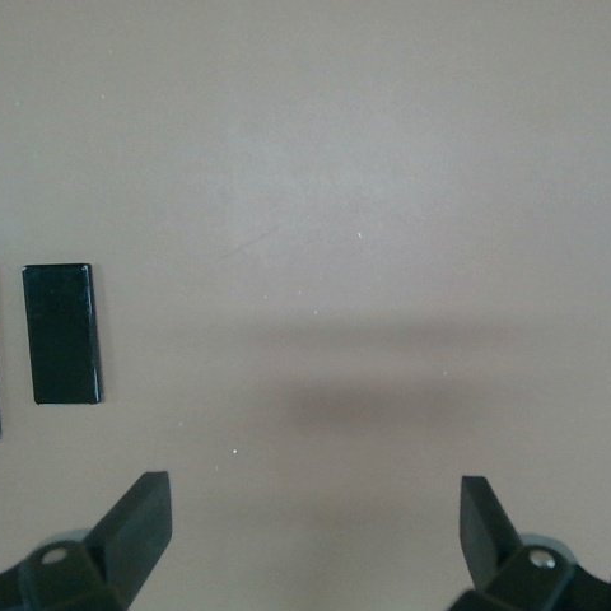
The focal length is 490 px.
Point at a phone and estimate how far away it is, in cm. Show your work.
Position in the image: (63, 334)
Opposite edges: (56, 265), (69, 404)
Span in the image = √((69 - 56)² + (404 - 265)²) = 140 px
Real span ≈ 15.7 cm
Distance from the camera = focal length · real span / span in the image = 490 · 15.7 / 140 = 55.0 cm
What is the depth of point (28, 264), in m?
0.537
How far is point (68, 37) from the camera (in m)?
0.508
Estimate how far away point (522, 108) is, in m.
0.520
